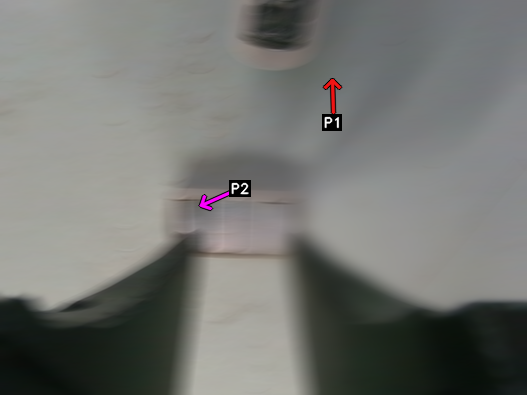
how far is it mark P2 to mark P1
about 7.6 cm

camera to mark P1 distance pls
about 14.7 cm

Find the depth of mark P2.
about 15.5 cm

